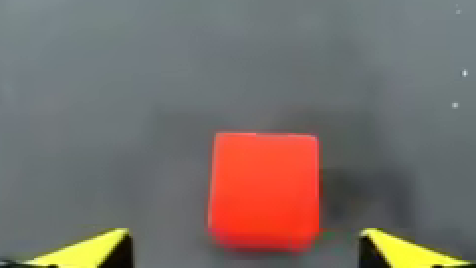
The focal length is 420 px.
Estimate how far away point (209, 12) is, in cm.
17.9
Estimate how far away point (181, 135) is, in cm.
15.3
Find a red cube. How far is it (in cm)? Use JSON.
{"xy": [262, 187], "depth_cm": 11.2}
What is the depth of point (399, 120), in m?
0.15
